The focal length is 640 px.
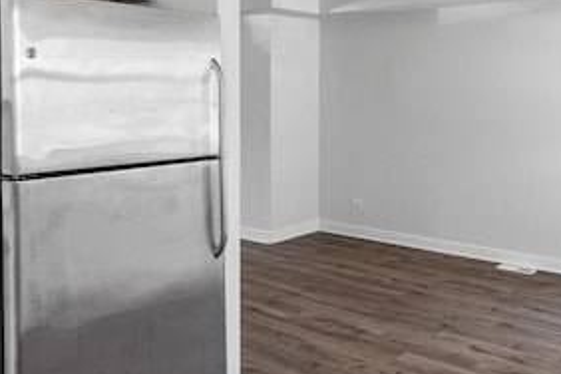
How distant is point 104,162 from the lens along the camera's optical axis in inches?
89.7

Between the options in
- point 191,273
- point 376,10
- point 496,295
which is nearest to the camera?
point 191,273

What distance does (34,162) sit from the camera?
6.92 feet

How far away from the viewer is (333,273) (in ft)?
16.7

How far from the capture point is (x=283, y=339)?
151 inches

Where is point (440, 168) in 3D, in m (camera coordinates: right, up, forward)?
(1.42, 0.17, 5.61)

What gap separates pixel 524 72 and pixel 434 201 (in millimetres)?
1407

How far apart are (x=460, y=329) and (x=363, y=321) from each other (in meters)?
0.59

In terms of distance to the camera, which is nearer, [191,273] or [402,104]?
[191,273]

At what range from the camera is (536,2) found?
479 centimetres

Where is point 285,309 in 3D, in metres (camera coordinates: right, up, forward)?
(0.05, -0.78, 4.34)

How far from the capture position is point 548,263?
5023 millimetres

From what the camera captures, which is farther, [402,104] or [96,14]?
[402,104]

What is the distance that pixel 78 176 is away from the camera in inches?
87.4

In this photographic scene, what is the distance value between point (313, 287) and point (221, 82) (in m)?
2.49

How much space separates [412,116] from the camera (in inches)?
226

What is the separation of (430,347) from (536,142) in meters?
2.16

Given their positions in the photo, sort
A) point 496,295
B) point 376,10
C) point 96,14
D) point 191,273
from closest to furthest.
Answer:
1. point 96,14
2. point 191,273
3. point 496,295
4. point 376,10

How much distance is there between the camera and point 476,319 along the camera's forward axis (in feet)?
13.3

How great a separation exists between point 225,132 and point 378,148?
3528 mm

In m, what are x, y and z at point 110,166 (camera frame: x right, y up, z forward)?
(-0.59, 0.08, 2.31)

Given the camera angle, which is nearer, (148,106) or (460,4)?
(148,106)

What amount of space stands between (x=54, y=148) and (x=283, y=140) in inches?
159
